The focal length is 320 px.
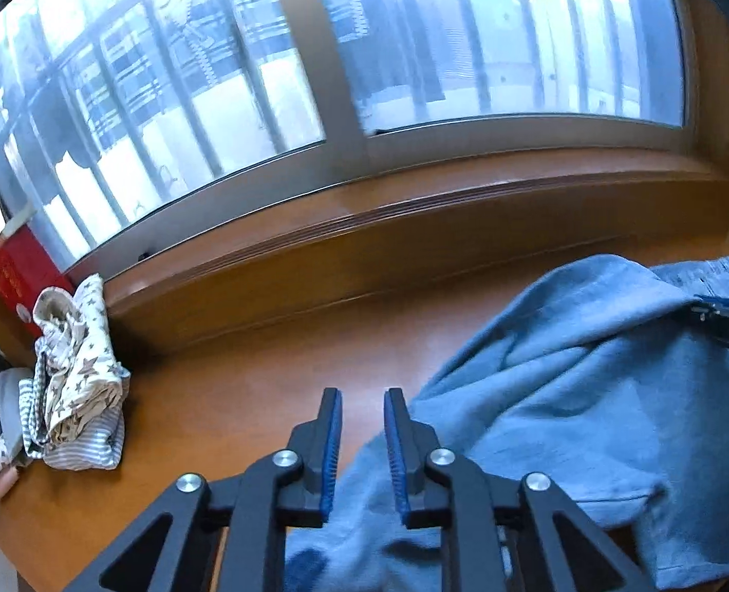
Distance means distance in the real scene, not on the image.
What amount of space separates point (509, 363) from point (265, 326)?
0.24m

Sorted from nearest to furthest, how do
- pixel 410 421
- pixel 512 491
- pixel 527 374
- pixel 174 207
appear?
pixel 512 491
pixel 410 421
pixel 527 374
pixel 174 207

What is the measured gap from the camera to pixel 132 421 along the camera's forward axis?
0.27m

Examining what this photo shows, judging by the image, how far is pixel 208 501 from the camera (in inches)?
2.28

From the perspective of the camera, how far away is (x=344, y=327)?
29.8 cm

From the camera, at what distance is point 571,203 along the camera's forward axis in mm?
267

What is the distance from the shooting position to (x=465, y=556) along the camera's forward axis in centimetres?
4.1

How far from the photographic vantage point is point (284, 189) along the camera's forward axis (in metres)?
0.35

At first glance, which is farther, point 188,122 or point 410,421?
point 188,122

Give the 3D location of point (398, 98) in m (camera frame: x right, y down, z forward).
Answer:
(0.038, -0.226, 0.312)

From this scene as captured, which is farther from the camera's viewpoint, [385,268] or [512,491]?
[385,268]

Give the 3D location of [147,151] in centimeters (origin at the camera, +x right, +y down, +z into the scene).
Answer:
(-29.4, -20.4, 32.8)

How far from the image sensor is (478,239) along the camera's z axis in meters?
0.29

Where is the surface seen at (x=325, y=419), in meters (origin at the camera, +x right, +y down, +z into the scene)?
(-0.012, 0.037, 0.090)

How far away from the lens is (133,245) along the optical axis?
1.265ft

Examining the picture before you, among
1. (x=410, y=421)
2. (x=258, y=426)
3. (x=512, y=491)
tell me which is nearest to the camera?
(x=512, y=491)

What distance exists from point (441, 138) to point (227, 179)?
0.26m

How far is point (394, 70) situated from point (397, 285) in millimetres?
246

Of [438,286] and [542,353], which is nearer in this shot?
[542,353]

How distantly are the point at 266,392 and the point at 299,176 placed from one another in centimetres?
24.1

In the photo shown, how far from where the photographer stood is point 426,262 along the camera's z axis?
0.978 ft

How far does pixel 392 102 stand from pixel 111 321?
0.43m

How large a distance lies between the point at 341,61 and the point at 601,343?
340mm
